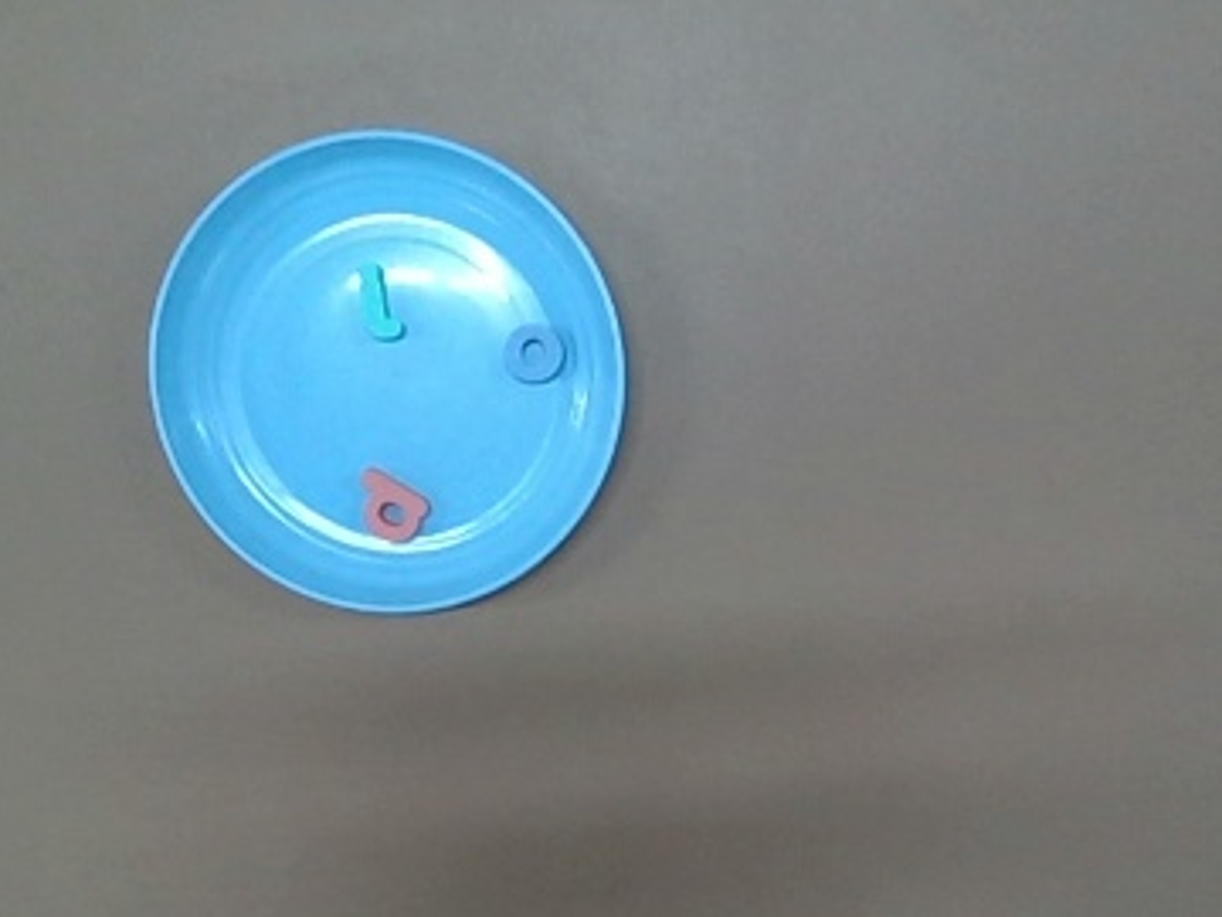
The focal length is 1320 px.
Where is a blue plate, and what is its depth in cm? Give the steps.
Pixel: (385, 341)
Endpoints: (386, 134), (386, 609)
Span in pixels = 609 - 134 = 475 px
Actual span ≈ 19.7 cm
Depth = focal length · actual span / span in pixels = 1320 · 19.7 / 475 = 54.7 cm
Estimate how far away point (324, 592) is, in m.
0.57
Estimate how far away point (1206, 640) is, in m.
0.59
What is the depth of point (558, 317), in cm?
55.7
